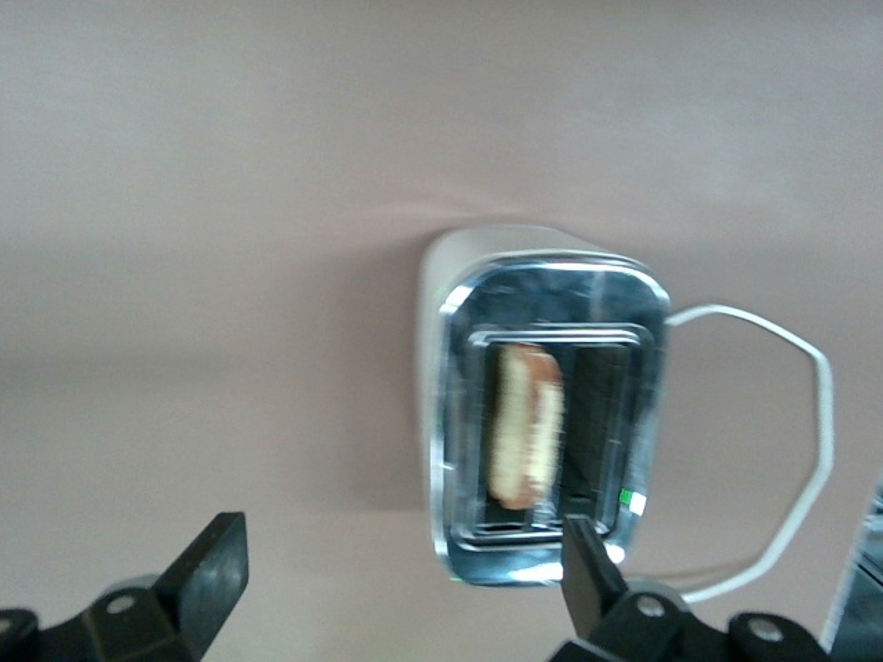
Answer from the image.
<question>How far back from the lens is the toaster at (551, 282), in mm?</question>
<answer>Depth: 322 mm.</answer>
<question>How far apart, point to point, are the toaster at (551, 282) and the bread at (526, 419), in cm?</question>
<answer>Roughly 8.6 cm in a straight line.</answer>
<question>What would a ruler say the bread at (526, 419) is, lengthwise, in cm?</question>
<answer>Maybe 10.9 cm.</answer>
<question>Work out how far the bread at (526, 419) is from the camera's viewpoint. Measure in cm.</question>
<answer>Estimated at 32.9 cm.</answer>
